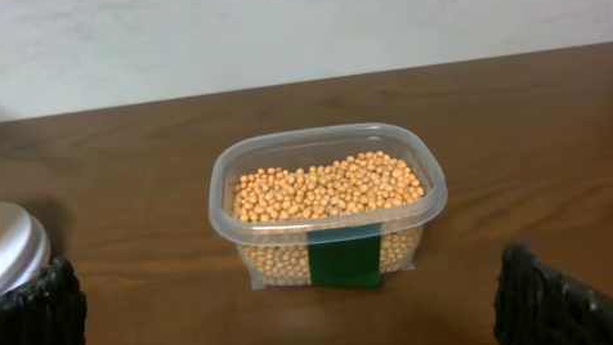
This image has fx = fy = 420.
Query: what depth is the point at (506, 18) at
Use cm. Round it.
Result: 60 centimetres.
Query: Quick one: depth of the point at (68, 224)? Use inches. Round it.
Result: 15 inches.
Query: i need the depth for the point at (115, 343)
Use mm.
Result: 276 millimetres.
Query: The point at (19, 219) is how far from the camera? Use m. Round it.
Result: 0.33 metres.
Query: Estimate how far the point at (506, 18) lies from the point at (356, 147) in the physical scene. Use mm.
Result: 412 millimetres.
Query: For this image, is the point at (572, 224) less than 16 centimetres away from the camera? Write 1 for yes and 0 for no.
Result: 0
